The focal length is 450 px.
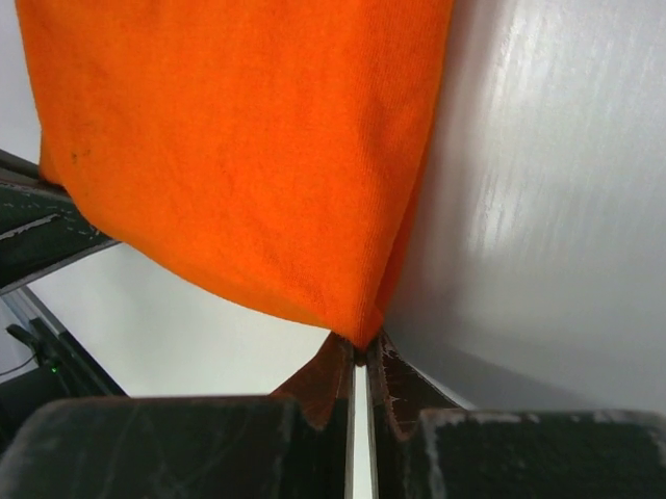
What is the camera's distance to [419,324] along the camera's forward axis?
135 mm

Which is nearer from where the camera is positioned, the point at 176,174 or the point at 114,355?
the point at 176,174

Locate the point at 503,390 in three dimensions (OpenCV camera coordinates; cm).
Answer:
(4.7, 3.9, 12.1)

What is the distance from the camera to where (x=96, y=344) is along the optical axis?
0.403m

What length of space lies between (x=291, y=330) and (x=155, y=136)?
0.088m

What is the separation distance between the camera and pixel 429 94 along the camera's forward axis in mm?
103

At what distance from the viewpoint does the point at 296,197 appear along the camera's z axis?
0.128 meters

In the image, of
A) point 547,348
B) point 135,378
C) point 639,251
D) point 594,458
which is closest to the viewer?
point 594,458

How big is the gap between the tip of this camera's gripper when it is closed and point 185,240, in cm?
7.1

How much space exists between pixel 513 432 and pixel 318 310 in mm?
102

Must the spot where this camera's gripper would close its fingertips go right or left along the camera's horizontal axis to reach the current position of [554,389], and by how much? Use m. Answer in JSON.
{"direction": "right", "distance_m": 0.047}

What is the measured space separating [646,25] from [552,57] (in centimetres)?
1.7

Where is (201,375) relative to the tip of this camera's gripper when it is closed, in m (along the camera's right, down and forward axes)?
(-0.085, 0.044, 0.116)

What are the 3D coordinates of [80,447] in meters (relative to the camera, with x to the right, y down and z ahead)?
(-0.018, 0.014, 0.032)

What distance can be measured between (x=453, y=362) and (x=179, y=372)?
0.208 m

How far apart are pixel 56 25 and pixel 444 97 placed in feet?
0.541

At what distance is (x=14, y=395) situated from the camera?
45.0 cm

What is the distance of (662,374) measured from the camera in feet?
0.300

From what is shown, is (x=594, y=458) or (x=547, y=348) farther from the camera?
(x=547, y=348)

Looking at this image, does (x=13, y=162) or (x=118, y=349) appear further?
(x=118, y=349)

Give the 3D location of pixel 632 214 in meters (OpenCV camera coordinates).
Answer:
(0.061, -0.007, 0.087)

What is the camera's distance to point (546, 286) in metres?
0.104

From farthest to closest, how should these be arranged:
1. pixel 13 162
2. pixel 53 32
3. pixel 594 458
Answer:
pixel 13 162, pixel 53 32, pixel 594 458

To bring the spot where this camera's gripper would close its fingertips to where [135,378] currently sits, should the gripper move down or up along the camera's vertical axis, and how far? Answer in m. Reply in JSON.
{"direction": "down", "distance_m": 0.071}

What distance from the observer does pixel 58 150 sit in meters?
0.198

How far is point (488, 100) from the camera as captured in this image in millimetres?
101

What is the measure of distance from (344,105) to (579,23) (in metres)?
0.052
